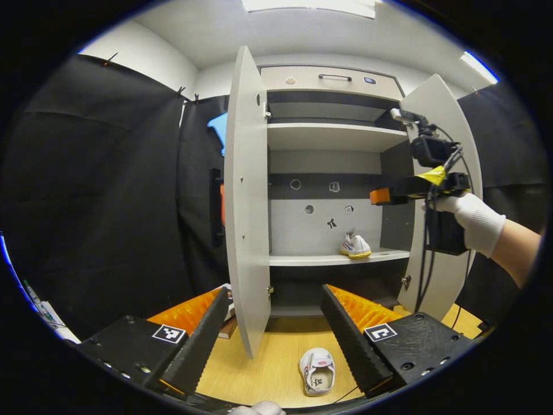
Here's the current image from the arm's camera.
[request] is the spot at pixel (347, 256) further away than 0.3 metres from cam
Return JSON.
[reply] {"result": true}
[request] How far into the scene is the spot at pixel (347, 200), counting from the camera? Measure in metres. Roughly is fine. Return JSON.
[reply] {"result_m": 0.71}
[request] The spot at pixel (378, 260) and the spot at pixel (213, 91): how much farther off is the second one? Measure in metres. Roughly is fine. Return JSON.
[reply] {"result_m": 0.75}
[request] Verify: the spot at pixel (329, 122) has smaller depth from the camera than the spot at pixel (227, 202). Return JSON.
[reply] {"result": false}
[request] What's the spatial distance between the spot at pixel (347, 200) and the spot at pixel (347, 256)? Measure in metres. Roughly is fine. Return JSON.
[reply] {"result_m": 0.29}
[request] what is distance of the spot at pixel (337, 197) to the camera
Measure in metres. Roughly is fine. Return JSON.
[reply] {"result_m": 0.71}
